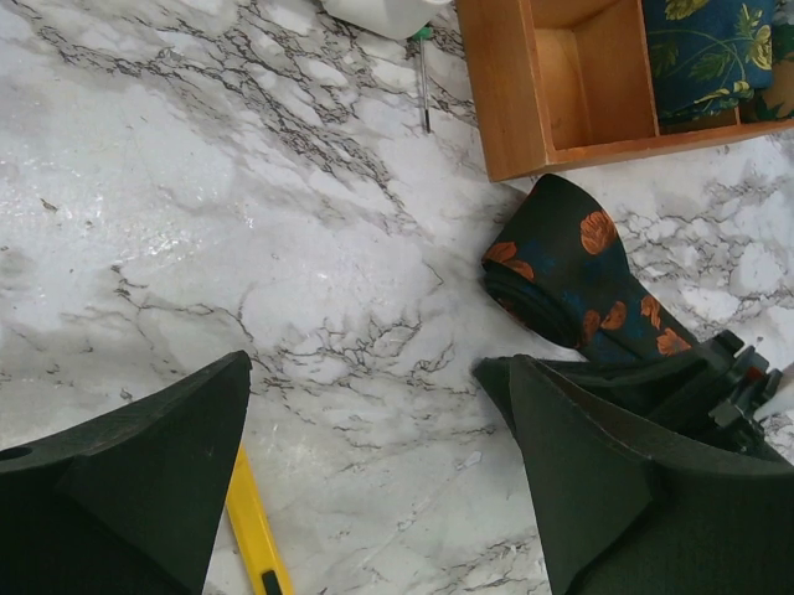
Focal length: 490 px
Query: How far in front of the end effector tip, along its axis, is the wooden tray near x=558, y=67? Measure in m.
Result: 0.227 m
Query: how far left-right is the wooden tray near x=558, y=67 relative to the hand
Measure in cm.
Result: right by 10.6 cm
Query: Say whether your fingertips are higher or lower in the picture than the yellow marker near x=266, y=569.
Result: higher
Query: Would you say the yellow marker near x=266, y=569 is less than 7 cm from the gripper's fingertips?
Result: no
